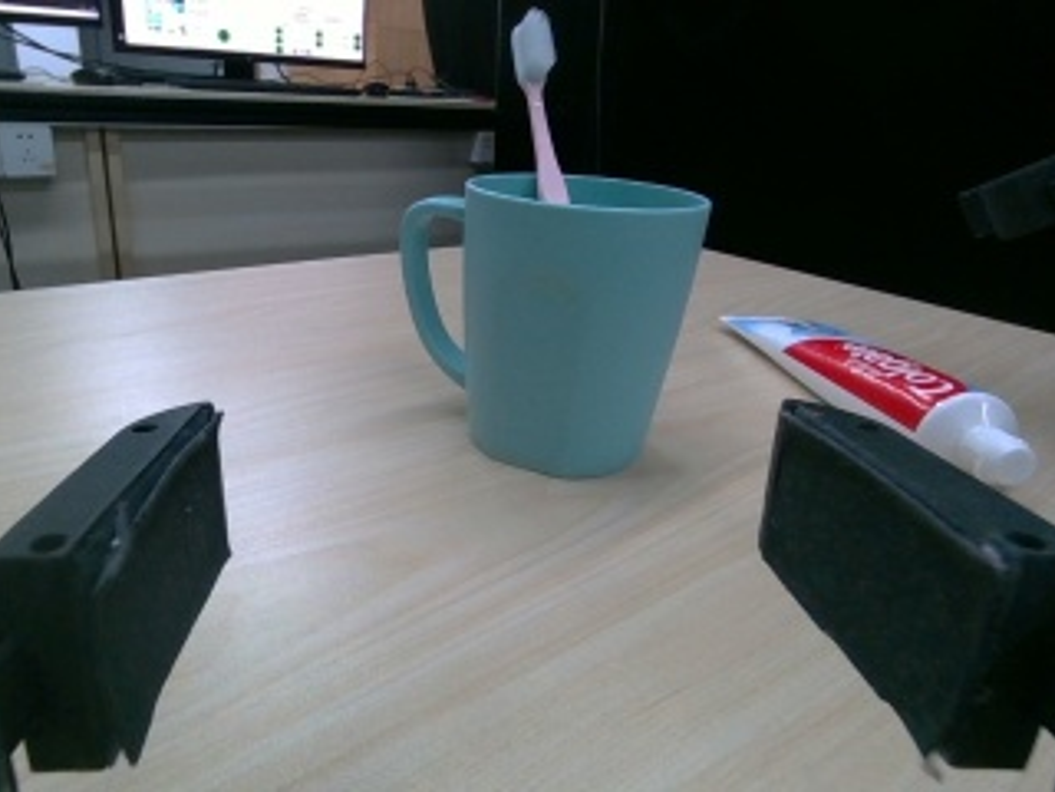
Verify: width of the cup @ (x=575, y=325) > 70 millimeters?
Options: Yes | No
Yes
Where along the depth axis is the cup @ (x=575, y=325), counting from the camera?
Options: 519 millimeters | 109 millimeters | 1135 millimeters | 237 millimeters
237 millimeters
